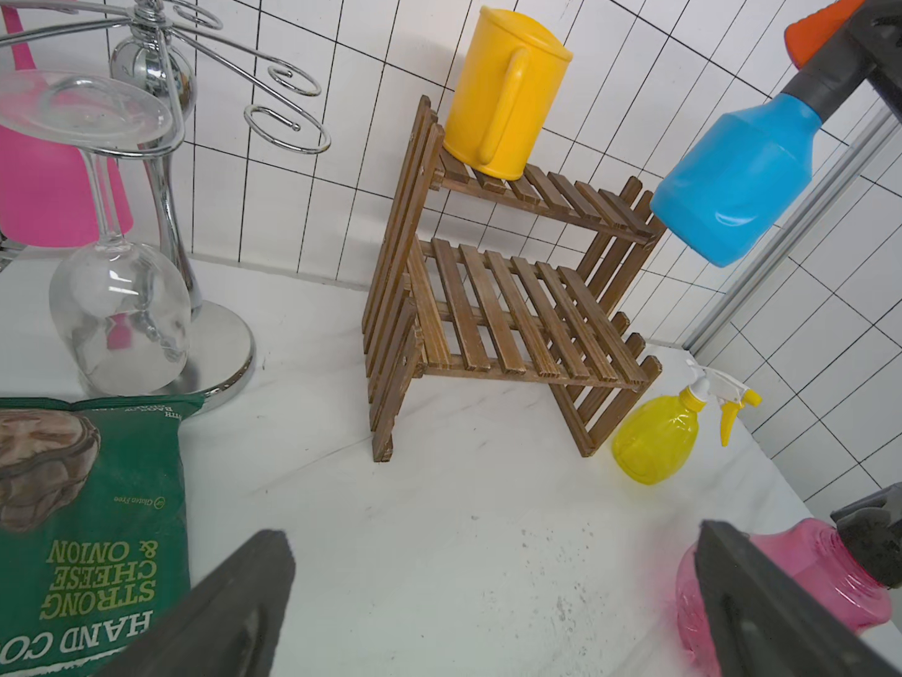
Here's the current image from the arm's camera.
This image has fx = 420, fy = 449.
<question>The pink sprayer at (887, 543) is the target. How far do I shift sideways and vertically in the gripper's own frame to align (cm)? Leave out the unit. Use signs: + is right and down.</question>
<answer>[30.5, 19.8]</answer>
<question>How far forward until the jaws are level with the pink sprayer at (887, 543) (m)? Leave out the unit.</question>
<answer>0.138</answer>
